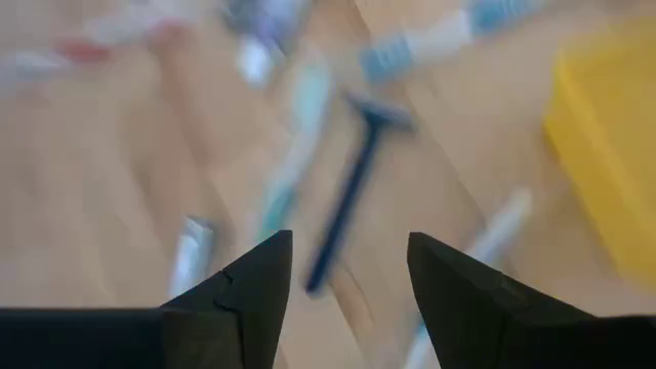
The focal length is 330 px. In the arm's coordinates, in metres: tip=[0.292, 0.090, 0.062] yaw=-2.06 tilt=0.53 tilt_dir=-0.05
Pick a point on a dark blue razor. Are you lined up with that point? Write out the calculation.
Dark blue razor: at (354, 185)
Where the gripper would land: (377, 235)
Offset right in the image ≈ -0.013 m
Offset up in the image ≈ 0.028 m
Image right, in the arm's axes = (cos(yaw), sin(yaw)) = (cos(-2.06), sin(-2.06)) = (-0.470, -0.883)
Image up, in the arm's axes = (-sin(yaw), cos(yaw)) = (0.883, -0.470)
Move = offset right · image right + offset up · image up = -0.013 · (-0.470, -0.883) + 0.028 · (0.883, -0.470) = (0.031, -0.002) m
Goal = tip + move = (0.292, 0.090) + (0.031, -0.002) = (0.323, 0.088) m
Distance to move = √(0.031² + (-0.002)²) = 0.031 m
Lined up (within 0.02 m)? 0.031 ≥ 0.02, so no
